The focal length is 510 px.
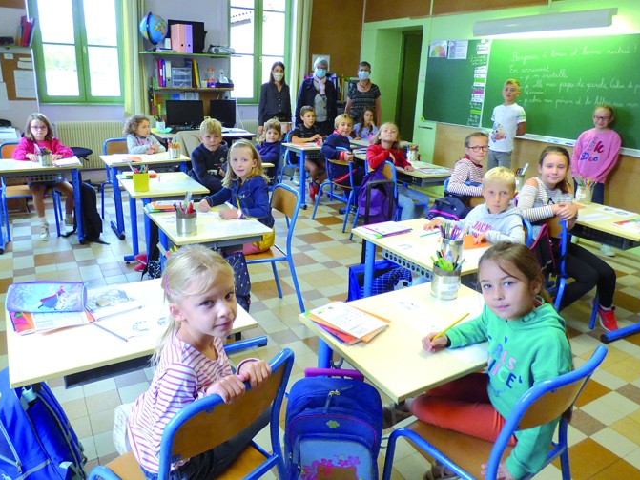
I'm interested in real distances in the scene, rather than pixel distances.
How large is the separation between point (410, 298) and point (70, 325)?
1242 millimetres

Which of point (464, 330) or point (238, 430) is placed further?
point (464, 330)

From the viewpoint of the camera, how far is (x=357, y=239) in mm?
5055

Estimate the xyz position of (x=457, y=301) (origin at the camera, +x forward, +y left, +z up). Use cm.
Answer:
(203, -55, -24)

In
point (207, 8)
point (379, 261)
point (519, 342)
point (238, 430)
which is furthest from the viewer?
point (207, 8)

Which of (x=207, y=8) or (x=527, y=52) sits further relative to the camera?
(x=207, y=8)

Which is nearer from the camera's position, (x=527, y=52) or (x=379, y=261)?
(x=379, y=261)

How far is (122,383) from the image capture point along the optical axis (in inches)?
102

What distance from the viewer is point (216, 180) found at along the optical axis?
4.14m

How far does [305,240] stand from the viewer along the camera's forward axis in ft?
16.2

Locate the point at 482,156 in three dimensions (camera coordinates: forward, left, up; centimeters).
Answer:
(407, -130, 67)

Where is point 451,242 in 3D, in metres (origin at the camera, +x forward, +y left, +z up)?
(2.21, -0.57, -0.01)

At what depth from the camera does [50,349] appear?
4.99 feet

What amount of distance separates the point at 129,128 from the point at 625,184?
15.9 feet

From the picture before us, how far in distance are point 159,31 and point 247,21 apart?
1509 millimetres

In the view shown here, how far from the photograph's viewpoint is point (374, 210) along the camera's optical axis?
13.9 ft

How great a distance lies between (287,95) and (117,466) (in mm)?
6517

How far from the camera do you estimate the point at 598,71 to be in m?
4.99

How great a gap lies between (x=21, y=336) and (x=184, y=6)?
6.52 meters

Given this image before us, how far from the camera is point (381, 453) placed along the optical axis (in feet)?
7.06

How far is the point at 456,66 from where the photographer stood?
6.49 m

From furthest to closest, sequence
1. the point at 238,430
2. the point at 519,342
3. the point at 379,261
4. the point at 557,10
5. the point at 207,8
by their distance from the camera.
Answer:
the point at 207,8
the point at 557,10
the point at 379,261
the point at 519,342
the point at 238,430

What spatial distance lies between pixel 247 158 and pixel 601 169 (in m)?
3.60
